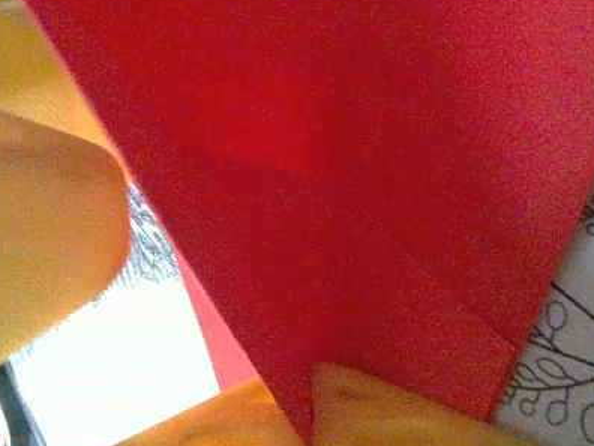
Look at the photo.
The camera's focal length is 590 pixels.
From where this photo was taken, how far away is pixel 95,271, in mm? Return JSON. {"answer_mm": 63}
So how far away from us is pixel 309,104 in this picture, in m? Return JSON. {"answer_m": 0.076}
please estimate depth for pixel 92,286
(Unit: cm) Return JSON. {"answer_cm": 6.4}
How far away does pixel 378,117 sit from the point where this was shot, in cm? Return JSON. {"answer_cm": 7.1}
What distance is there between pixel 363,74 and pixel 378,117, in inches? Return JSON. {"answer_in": 0.2}
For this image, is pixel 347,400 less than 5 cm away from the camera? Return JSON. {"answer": false}
